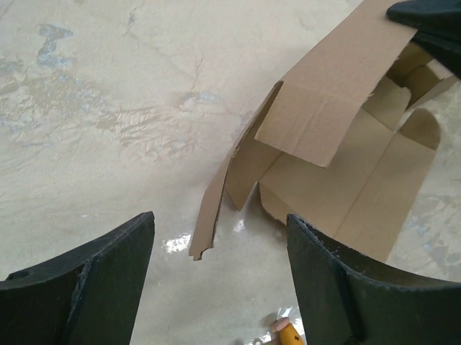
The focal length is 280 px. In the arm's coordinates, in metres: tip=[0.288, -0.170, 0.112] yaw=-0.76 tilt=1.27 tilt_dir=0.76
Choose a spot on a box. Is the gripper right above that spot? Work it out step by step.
Box: pixel (338, 180)
Spot straight below the gripper: (202, 251)
Error right in the image ≈ 0.138 m
Error up in the image ≈ 0.078 m
Image right, in the arm's axes = (cos(yaw), sin(yaw)) = (cos(-0.76), sin(-0.76)) = (0.725, -0.689)
Image up, in the arm's axes = (-sin(yaw), cos(yaw)) = (0.689, 0.725)
Move = error right × image right + error up × image up = 0.138 × (0.725, -0.689) + 0.078 × (0.689, 0.725) = (0.154, -0.039) m
New position = tip + move = (0.288, -0.170) + (0.154, -0.039) = (0.442, -0.209) m
Distance to move = √(0.154² + (-0.039)²) = 0.159 m
Lined up (within 0.02 m)? 0.159 ≥ 0.02, so no
